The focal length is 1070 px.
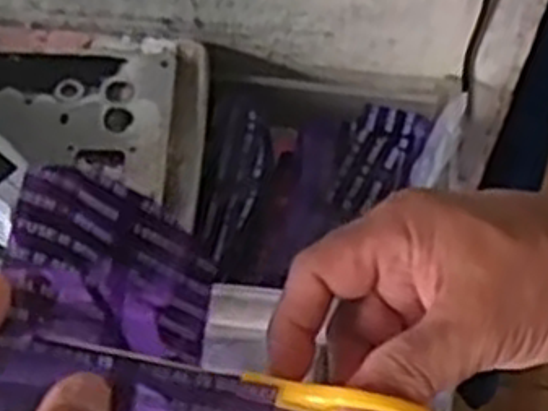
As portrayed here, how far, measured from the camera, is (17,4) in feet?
1.836

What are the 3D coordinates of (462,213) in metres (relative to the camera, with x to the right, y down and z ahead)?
(0.062, 0.003, 0.350)

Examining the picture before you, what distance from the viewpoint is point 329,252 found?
36.2cm

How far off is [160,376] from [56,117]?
22.3cm

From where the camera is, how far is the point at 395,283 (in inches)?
14.42

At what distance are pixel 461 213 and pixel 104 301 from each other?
0.422 ft

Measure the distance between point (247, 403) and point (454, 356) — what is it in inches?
2.72

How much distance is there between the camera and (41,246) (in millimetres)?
367

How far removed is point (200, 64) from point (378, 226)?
0.230 m

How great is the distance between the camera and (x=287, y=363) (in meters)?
0.361

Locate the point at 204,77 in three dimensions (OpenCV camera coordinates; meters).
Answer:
(-0.035, -0.065, 0.560)

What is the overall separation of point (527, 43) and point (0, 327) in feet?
1.021

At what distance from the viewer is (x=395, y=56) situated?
1.854 ft

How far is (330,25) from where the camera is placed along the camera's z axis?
0.550 metres

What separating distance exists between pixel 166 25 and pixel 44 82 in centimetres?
6.8

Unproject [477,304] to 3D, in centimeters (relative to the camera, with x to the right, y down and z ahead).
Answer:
(6.5, 3.2, 33.8)

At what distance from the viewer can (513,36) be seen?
0.538 meters

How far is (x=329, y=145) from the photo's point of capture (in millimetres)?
581
